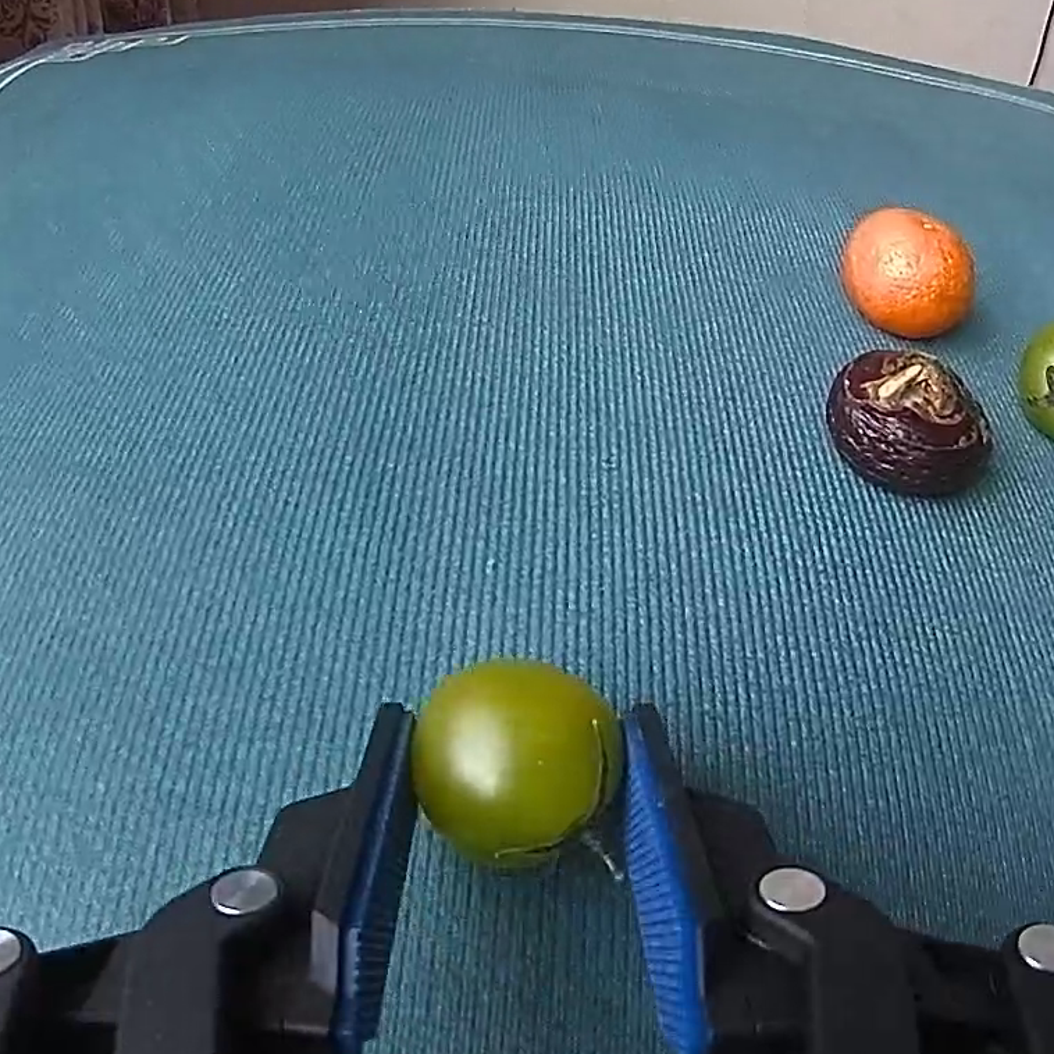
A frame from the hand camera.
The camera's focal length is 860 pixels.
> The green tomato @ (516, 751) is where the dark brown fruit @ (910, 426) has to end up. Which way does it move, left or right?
Left.
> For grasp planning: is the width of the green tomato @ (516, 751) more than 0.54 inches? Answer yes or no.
Yes.
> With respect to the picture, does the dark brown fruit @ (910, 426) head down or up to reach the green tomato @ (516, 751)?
Down.
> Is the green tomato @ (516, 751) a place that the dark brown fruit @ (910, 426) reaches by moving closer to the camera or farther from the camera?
Closer.
